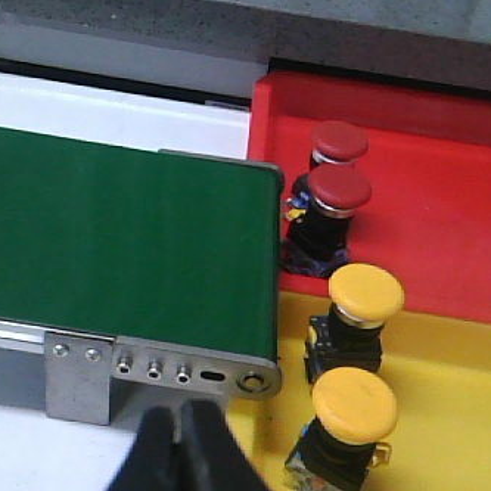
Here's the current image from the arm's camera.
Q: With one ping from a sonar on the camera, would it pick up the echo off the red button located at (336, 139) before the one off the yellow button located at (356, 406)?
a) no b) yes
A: a
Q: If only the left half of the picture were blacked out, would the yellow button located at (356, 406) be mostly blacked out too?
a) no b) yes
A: a
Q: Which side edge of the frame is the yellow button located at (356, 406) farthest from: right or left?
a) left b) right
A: a
